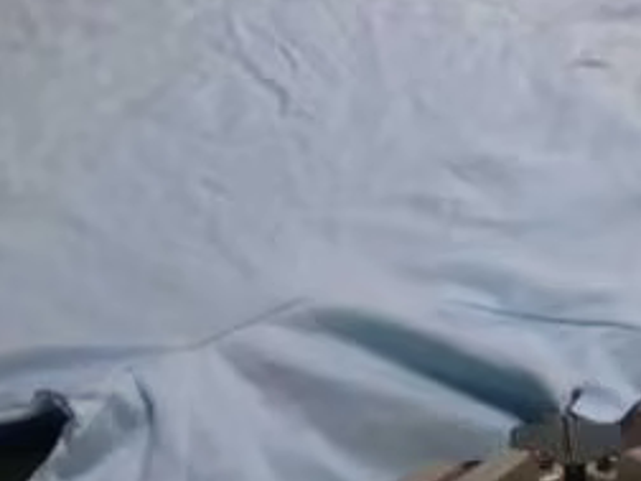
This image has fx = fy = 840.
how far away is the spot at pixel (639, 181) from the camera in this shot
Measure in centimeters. approximately 33.7 cm
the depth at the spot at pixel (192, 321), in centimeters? approximately 32.4 cm
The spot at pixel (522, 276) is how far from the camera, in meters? approximately 0.307 m
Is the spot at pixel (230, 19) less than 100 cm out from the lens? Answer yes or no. yes
